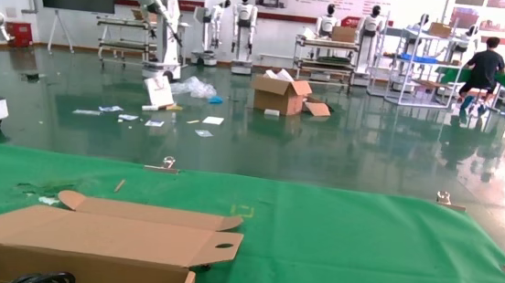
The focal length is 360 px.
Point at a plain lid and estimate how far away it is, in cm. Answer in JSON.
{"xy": [92, 205], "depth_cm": 58.6}
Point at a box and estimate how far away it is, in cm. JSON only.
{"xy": [282, 96], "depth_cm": 398.0}
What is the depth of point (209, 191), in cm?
68.4
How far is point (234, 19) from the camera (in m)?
5.796
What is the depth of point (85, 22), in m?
5.816
